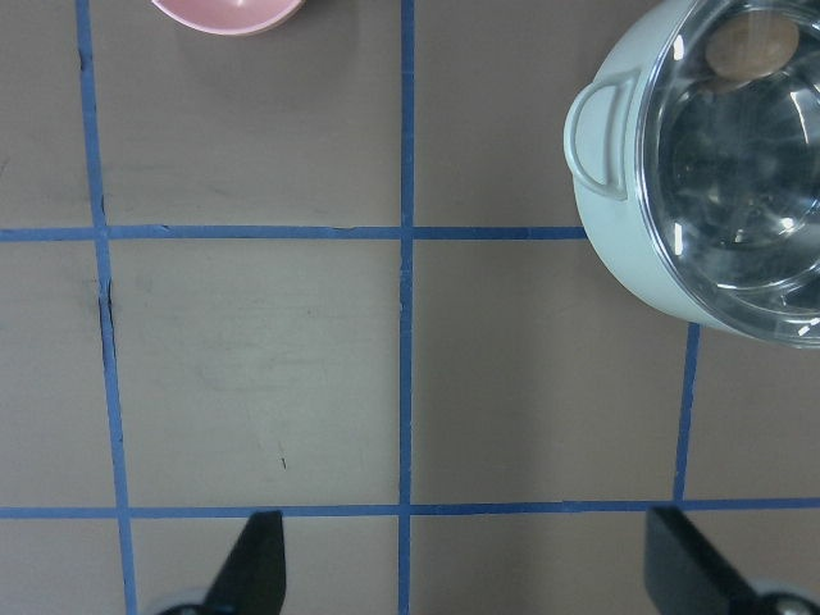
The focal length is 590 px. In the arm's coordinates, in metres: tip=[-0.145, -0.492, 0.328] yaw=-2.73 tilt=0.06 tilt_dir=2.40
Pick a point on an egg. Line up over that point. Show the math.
Egg: pixel (752, 45)
Going straight down, the gripper lands at: (418, 316)
Offset right in the image ≈ 0.223 m
Offset up in the image ≈ 0.191 m
Image right, in the arm's axes = (cos(yaw), sin(yaw)) = (cos(-2.73), sin(-2.73)) = (-0.916, -0.400)
Image up, in the arm's axes = (-sin(yaw), cos(yaw)) = (0.400, -0.916)
Move = offset right * image right + offset up * image up = 0.223 * (-0.916, -0.400) + 0.191 * (0.400, -0.916) = (-0.128, -0.264) m
New position = tip + move = (-0.145, -0.492) + (-0.128, -0.264) = (-0.273, -0.756) m
Length of the move = sqrt((-0.128)^2 + (-0.264)^2) = 0.293 m
Lined up before the move (within 0.02 m)? 0.293 >= 0.02, so no
